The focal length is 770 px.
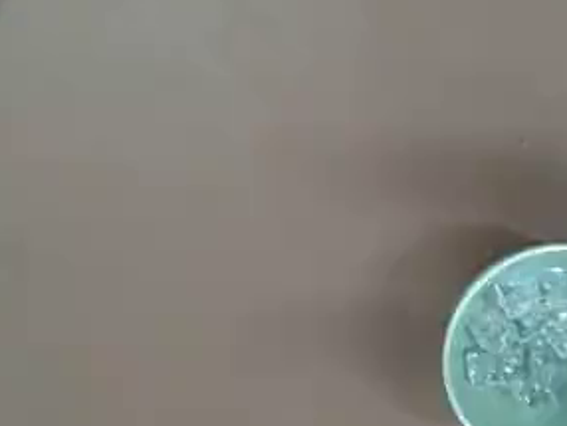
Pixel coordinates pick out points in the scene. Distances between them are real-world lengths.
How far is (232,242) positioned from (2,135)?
0.135 meters

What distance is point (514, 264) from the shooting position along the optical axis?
1.320 feet

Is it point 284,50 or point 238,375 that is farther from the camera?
point 238,375

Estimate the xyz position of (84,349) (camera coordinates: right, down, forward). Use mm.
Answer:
(-112, 79, 452)

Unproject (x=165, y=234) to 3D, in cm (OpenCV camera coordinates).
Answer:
(-6.4, 1.3, 43.8)

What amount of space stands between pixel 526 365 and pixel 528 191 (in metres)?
0.096

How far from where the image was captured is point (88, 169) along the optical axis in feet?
1.433

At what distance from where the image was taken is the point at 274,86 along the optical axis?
0.420m

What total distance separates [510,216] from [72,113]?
0.802ft

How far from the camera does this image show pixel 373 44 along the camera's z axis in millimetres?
411

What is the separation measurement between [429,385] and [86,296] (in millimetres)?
202

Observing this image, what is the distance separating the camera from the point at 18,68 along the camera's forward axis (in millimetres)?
432

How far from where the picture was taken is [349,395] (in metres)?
0.441

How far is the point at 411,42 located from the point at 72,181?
198mm

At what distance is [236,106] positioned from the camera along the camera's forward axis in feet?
1.389

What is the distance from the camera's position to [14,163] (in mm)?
440

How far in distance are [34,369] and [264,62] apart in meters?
0.219

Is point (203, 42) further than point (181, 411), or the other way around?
point (181, 411)

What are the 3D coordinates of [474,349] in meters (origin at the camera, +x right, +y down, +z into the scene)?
(0.104, 0.074, 0.406)

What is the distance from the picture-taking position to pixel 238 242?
0.434m

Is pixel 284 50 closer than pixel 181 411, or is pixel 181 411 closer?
pixel 284 50
